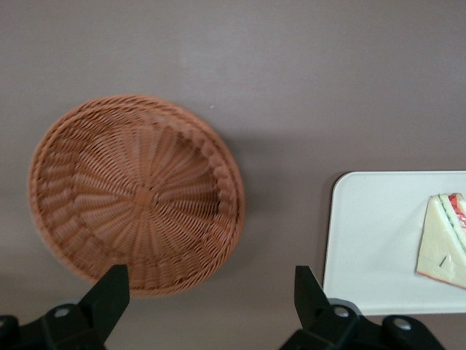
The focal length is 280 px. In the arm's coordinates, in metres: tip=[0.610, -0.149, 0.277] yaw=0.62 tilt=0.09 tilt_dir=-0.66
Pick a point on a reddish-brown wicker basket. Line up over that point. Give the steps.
Reddish-brown wicker basket: at (136, 185)
Spot straight below the gripper: (220, 174)
Offset right in the image ~ -0.128 m
Offset up in the image ~ -0.021 m
Image right, in the arm's axes = (cos(yaw), sin(yaw)) = (cos(0.62), sin(0.62)) = (0.814, 0.581)
Image up, in the arm's axes = (-sin(yaw), cos(yaw)) = (-0.581, 0.814)
Move = offset right * image right + offset up * image up = -0.128 * (0.814, 0.581) + (-0.021) * (-0.581, 0.814) = (-0.092, -0.091) m
New position = tip + move = (0.610, -0.149) + (-0.092, -0.091) = (0.518, -0.240) m
Length of the move = sqrt((-0.092)**2 + (-0.091)**2) = 0.129 m
Lined up already (within 0.02 m)? 0.129 >= 0.02, so no
